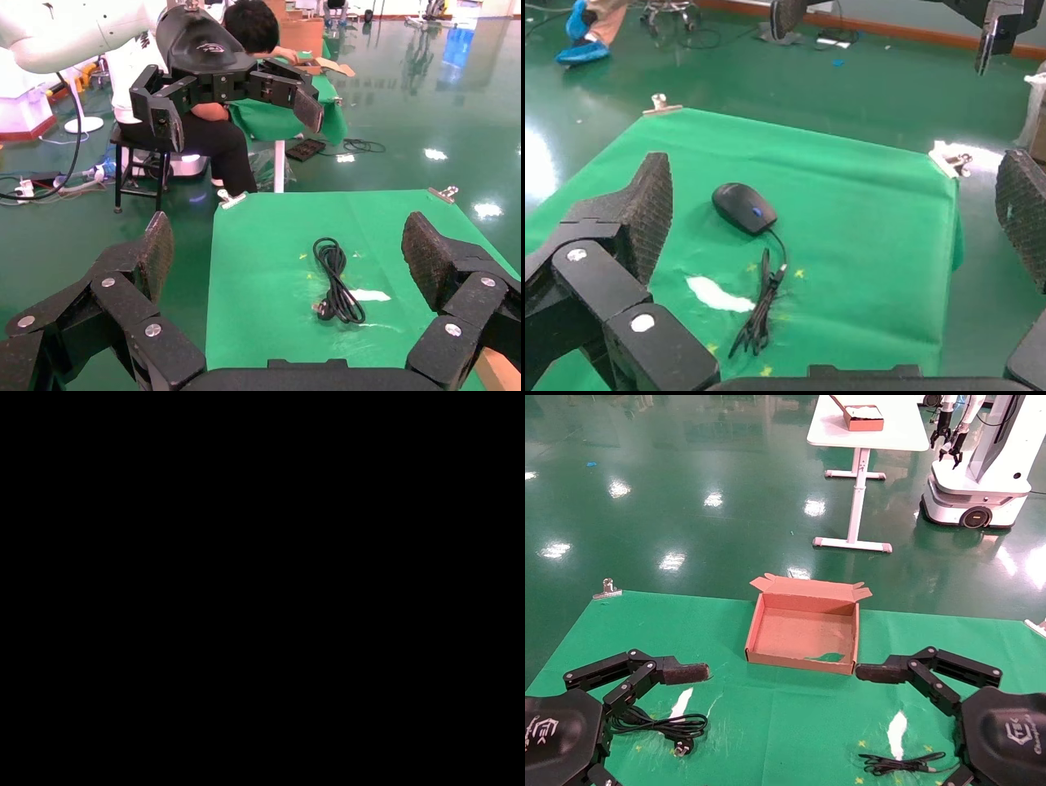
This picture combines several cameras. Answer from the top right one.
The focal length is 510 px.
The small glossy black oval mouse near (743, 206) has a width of 5.9 centimetres.
